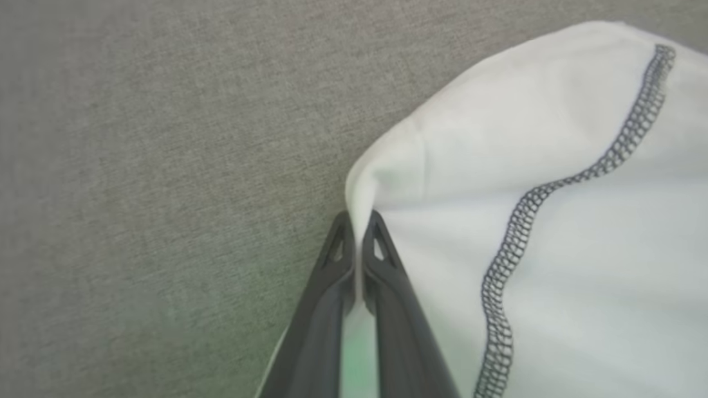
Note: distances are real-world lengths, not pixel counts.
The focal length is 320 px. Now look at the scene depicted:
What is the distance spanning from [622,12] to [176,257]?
0.202 metres

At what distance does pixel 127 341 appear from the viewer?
0.356 ft

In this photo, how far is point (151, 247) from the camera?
113 millimetres

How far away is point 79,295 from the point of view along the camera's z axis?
0.363 feet

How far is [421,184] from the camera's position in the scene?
4.53 inches

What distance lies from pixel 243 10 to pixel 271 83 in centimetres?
3.7

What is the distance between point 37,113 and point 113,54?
0.132 feet

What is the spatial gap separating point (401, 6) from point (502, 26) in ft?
0.135

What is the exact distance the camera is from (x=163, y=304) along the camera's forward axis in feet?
0.361

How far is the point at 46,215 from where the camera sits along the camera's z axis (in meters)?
0.115

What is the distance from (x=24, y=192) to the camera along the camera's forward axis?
116mm

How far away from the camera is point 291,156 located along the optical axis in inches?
4.61

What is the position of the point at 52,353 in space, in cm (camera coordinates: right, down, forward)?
(-11.2, 5.8, 10.8)

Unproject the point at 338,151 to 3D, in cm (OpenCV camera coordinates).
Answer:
(-0.6, -1.8, 11.7)

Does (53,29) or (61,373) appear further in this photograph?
(53,29)

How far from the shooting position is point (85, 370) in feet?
0.352

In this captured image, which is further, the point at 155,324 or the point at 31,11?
the point at 31,11

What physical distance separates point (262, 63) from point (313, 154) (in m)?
0.043

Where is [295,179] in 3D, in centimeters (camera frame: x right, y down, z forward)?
(-2.2, -0.8, 11.6)

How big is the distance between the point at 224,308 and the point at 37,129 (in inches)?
4.27
